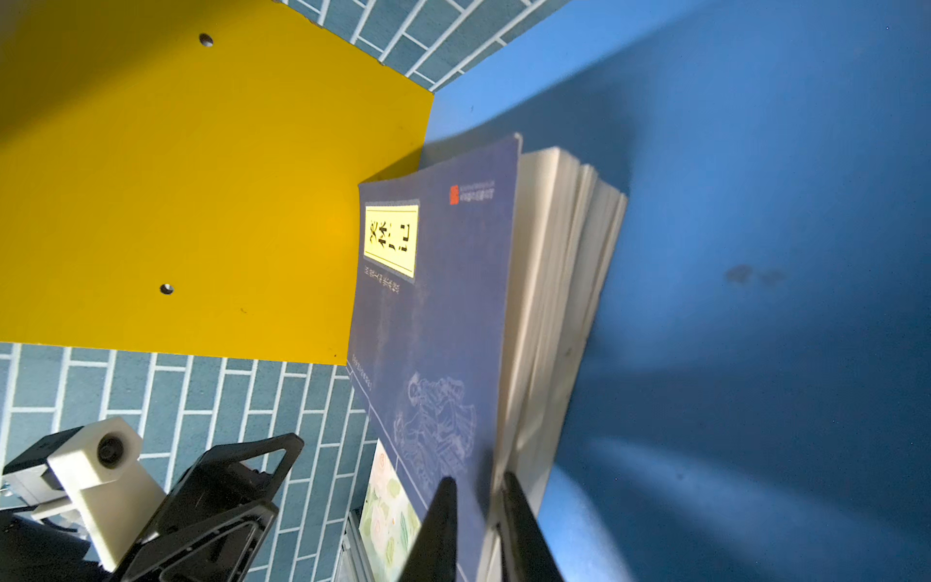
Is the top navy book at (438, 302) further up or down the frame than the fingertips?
Up.
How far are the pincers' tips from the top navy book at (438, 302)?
Roughly 5.8 cm.
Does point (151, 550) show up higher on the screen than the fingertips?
No.
